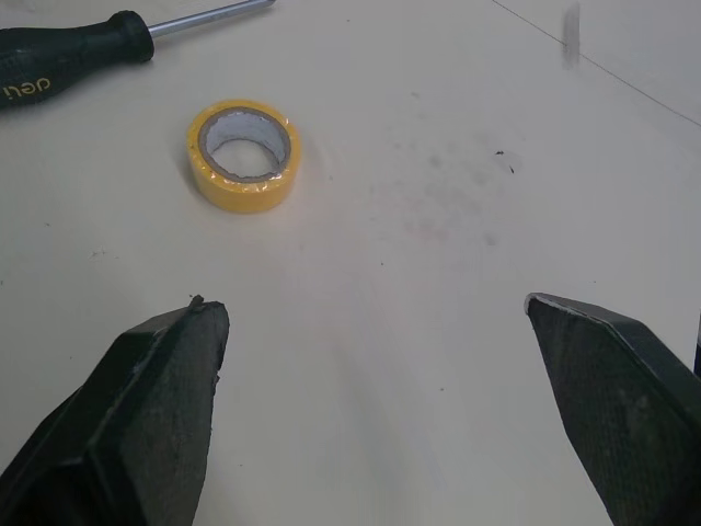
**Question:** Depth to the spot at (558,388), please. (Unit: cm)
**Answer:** Around 8.6 cm.

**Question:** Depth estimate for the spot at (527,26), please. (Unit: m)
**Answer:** It's about 0.280 m away.

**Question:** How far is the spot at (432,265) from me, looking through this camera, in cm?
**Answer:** Depth: 19.9 cm.

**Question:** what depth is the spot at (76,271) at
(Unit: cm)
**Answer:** 15.7 cm or so.

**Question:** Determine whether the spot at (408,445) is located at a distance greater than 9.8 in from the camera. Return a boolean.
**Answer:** False

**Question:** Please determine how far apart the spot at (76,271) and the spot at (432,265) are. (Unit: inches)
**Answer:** 5.6 in

